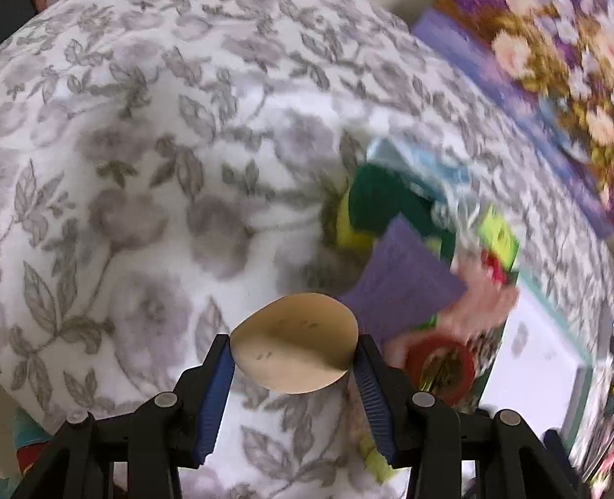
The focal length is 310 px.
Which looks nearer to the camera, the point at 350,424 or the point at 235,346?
the point at 235,346

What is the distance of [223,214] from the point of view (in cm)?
22.3

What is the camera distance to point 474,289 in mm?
224

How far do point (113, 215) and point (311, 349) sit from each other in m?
0.186

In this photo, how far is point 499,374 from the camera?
0.261m

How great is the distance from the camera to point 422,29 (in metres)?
0.380

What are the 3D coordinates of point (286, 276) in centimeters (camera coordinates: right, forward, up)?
(-1.5, 22.5, -2.0)

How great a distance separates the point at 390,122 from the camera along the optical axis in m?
0.297

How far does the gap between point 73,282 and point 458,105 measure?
49.3 cm

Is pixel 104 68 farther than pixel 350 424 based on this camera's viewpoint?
Yes

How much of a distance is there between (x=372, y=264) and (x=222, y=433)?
15.5cm

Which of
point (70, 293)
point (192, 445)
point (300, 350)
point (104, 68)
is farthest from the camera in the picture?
point (104, 68)

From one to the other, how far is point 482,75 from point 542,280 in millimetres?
339

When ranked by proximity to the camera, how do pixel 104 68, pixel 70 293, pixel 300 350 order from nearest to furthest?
pixel 300 350 → pixel 70 293 → pixel 104 68

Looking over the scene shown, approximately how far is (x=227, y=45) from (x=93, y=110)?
0.524 feet

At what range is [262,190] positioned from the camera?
23.8 cm

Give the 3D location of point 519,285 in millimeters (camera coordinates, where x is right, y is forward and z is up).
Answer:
(246, 287, -38)

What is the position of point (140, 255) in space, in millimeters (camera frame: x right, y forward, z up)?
(-119, 196, -3)

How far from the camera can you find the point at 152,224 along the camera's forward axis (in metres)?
0.205

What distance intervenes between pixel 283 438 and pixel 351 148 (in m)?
0.255

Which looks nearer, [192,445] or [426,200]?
[192,445]

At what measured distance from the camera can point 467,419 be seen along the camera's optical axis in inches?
2.67

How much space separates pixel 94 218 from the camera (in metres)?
0.191
